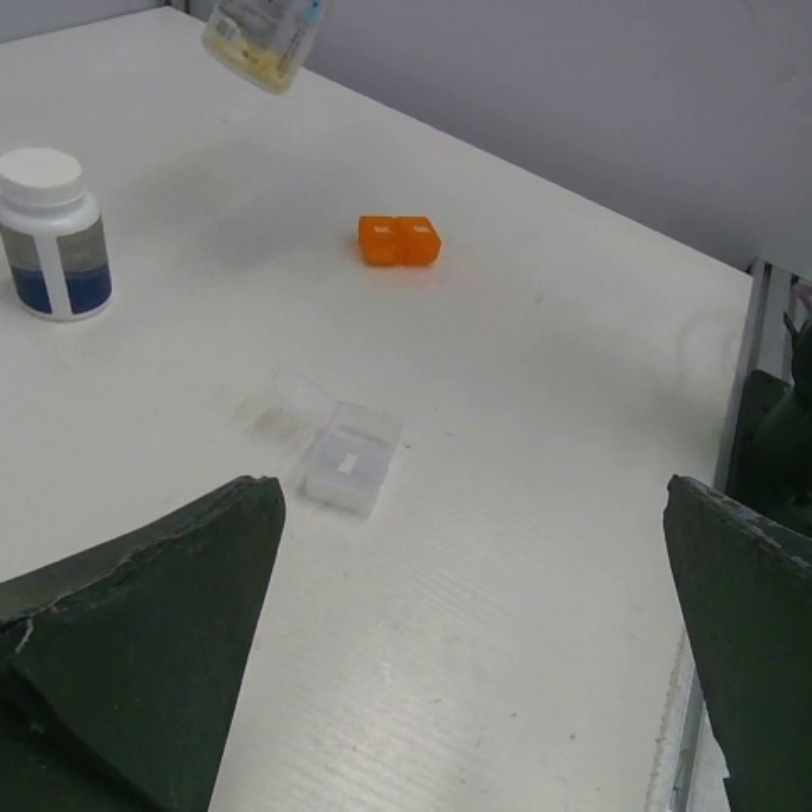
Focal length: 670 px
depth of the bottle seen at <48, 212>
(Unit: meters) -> 0.345 meters
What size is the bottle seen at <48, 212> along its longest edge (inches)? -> 3.7 inches
